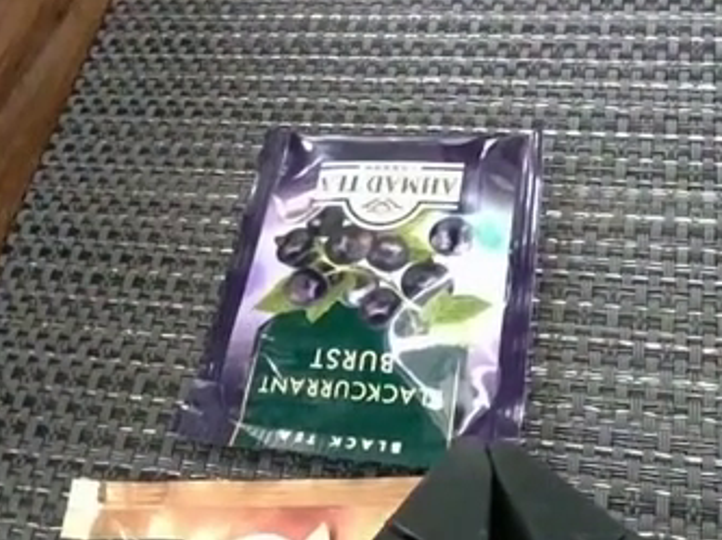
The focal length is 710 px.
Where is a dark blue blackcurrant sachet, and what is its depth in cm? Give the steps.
Location: (367, 352)
Edge pixels: (229, 276), (529, 304)
Span in pixels = √((529 - 229)² + (304 - 276)²) = 301 px
Real span ≈ 6.4 cm
Depth = focal length × real span / span in pixels = 710 × 6.4 / 301 = 15.1 cm
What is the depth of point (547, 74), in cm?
16.2
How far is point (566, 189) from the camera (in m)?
0.149
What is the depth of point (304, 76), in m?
0.173
